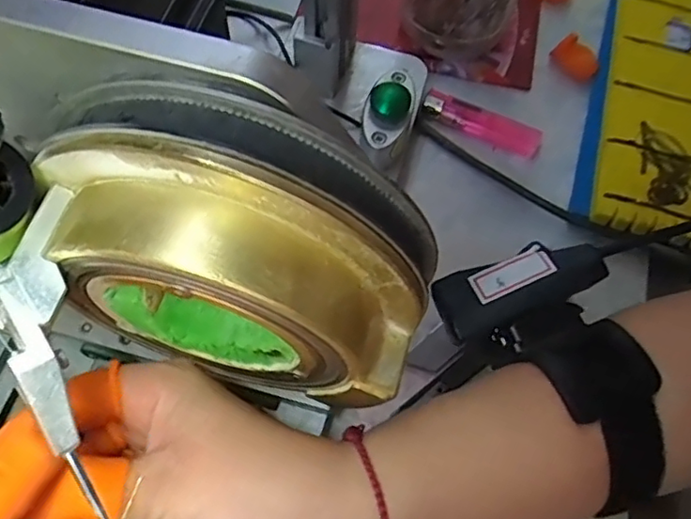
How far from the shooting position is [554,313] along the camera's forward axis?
250mm

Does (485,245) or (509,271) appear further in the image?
(485,245)

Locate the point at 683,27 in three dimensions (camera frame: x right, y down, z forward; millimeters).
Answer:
(219, -150, 397)

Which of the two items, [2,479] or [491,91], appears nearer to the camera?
[2,479]

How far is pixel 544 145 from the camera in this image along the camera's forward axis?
0.389 meters

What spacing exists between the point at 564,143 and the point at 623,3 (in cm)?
10.4

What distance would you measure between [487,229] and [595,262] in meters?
0.124

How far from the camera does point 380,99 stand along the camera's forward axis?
0.344 meters

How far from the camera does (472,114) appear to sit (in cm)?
39.2

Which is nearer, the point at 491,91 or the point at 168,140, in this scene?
the point at 168,140

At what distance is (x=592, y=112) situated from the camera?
1.292 feet

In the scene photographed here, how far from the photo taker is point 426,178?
0.389m

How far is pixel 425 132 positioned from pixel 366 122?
0.066 m

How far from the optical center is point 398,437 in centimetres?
20.6

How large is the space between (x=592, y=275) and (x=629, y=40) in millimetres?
216

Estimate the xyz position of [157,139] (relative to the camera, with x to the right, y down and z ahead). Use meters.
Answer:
(-0.042, -0.027, 0.137)

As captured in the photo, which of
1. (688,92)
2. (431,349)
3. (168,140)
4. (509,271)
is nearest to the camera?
(168,140)

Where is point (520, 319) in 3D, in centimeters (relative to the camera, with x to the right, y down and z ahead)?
(7.2, 2.4, 25.2)

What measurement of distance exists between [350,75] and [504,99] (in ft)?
0.336

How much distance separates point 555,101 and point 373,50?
0.408ft

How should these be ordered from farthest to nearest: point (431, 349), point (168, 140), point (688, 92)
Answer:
point (688, 92) > point (431, 349) > point (168, 140)

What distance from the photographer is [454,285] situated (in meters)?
0.265

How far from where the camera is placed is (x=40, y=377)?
15.0 cm
